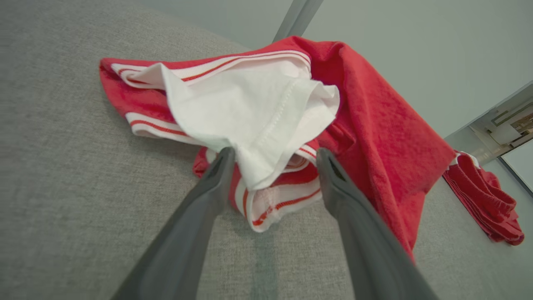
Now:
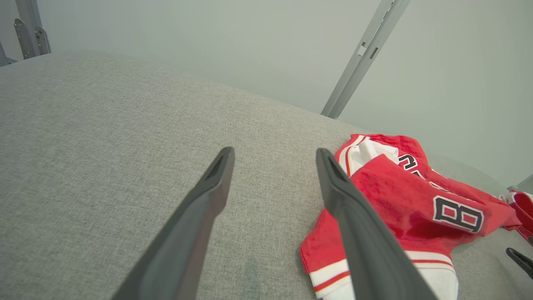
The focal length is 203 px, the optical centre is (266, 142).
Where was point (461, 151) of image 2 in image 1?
hidden
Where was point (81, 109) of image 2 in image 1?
out of view
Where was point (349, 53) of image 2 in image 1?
out of view
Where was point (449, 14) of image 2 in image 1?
out of view
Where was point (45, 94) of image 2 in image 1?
out of view
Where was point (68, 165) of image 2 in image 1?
out of view
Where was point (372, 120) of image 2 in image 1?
hidden
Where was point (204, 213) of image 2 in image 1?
on the gripper
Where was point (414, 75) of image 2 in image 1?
[372, 16]
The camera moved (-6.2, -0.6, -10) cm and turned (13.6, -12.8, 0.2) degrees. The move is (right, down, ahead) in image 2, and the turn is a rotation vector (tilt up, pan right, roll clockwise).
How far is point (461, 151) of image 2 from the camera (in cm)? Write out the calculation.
Same point in image 1: hidden, so can't triangulate
Depth ≈ 80.9 cm
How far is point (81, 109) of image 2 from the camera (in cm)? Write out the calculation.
Same point in image 1: out of view, so can't triangulate
Depth ≈ 22.0 cm
